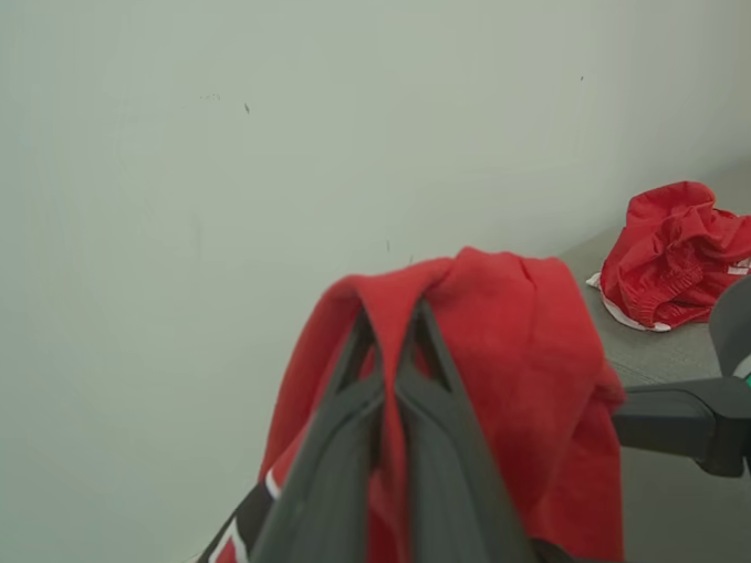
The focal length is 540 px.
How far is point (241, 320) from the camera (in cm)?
63.3
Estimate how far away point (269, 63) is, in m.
0.570
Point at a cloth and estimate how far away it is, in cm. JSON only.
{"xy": [691, 246], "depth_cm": 52.4}
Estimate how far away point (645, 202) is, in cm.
59.9
